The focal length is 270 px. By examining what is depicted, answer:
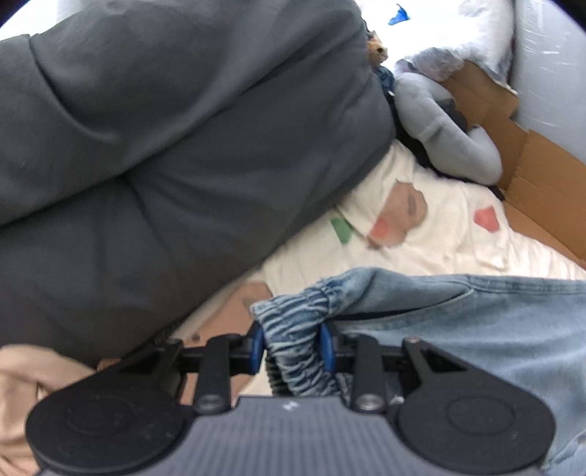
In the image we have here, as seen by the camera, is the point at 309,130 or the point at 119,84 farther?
the point at 309,130

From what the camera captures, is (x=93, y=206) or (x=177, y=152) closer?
(x=93, y=206)

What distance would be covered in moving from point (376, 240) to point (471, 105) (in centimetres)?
47.8

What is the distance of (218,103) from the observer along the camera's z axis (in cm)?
23.9

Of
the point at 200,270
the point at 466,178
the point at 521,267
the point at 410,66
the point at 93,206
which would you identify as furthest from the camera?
the point at 410,66

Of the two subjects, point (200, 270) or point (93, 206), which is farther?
point (200, 270)

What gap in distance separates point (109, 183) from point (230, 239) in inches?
6.09

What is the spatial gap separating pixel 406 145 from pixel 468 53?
0.308m

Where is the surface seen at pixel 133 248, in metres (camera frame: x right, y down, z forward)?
(-0.162, -0.004, 0.233)

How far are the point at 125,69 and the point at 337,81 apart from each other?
283 mm

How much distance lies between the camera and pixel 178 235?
26.7 centimetres

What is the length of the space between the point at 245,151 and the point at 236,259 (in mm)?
133

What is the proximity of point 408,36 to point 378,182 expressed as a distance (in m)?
0.420

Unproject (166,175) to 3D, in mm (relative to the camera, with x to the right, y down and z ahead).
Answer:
(-133, -79, 244)

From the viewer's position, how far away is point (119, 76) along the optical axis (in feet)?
0.533

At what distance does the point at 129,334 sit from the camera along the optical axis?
0.250 metres

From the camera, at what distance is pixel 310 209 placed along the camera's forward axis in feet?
1.277

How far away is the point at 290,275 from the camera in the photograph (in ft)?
1.165

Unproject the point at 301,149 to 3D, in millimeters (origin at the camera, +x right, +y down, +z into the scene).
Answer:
(9, -137, 339)

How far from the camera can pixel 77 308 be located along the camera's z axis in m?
0.189

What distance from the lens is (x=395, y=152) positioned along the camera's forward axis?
451 mm

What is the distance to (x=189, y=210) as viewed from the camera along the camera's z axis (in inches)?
10.69

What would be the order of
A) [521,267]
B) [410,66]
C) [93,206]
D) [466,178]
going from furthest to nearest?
[410,66] > [466,178] > [521,267] > [93,206]
